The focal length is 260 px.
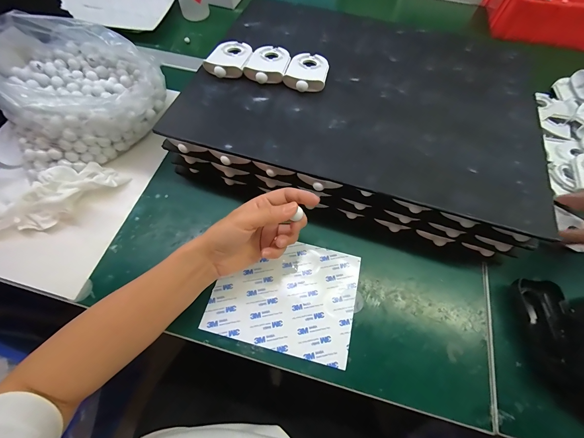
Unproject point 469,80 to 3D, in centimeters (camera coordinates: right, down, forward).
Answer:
(26.6, -20.8, 39.6)

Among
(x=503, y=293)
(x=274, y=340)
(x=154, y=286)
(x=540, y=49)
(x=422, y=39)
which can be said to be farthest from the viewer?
(x=540, y=49)

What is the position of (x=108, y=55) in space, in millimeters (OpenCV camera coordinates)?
(-300, -266, 430)

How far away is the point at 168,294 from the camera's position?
27.7 centimetres

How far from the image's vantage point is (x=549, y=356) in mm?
301

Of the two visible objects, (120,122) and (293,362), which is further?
(120,122)

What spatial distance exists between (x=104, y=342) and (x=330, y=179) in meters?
0.292

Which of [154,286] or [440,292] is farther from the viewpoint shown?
[440,292]

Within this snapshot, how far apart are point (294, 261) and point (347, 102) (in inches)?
9.24

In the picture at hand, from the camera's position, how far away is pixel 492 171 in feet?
1.052

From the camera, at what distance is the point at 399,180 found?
0.312 meters

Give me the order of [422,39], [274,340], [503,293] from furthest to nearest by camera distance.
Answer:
[422,39] > [503,293] > [274,340]

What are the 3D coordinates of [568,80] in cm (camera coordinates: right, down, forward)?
(54.5, -27.3, 52.1)

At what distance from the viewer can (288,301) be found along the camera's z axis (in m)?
0.326

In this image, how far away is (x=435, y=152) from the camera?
333 millimetres

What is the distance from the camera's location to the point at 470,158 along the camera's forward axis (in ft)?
1.080

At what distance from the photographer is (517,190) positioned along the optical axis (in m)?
0.309

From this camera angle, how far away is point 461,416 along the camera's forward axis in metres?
0.278

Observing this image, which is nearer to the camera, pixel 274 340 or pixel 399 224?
pixel 274 340

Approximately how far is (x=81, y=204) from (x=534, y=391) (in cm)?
60.5

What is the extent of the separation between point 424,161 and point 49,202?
47.3cm

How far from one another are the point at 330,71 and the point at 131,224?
0.365 meters

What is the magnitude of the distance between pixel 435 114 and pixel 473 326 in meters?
0.278
